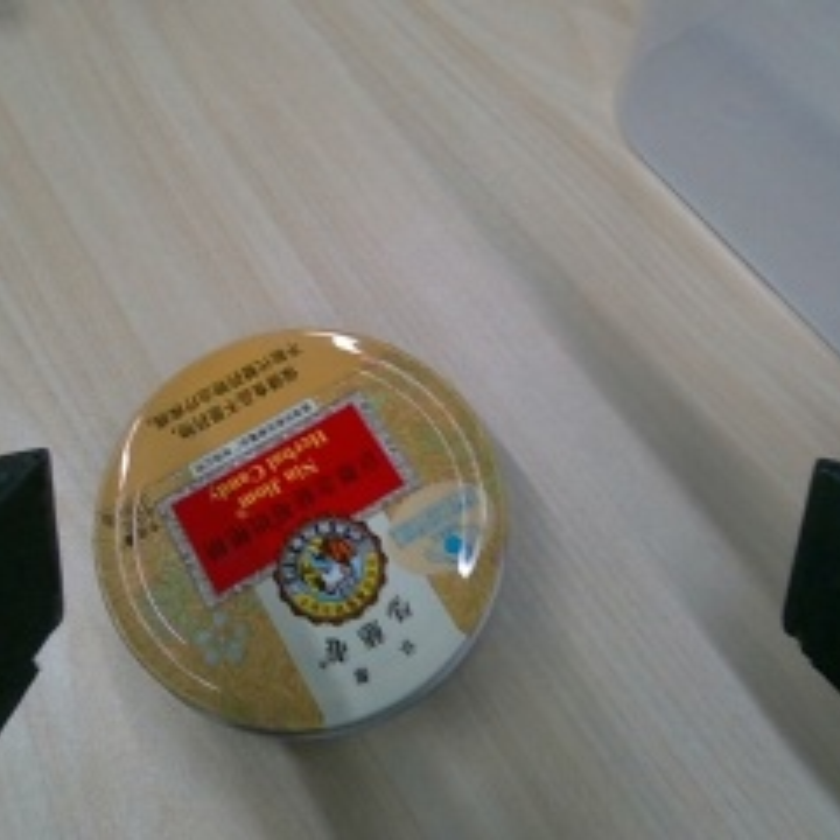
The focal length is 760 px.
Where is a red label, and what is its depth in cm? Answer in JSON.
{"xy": [327, 474], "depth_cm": 13.2}
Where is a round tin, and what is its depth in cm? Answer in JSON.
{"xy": [302, 523], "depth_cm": 12.9}
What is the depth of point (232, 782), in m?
0.13
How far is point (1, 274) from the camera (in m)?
0.18
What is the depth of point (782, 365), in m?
0.16
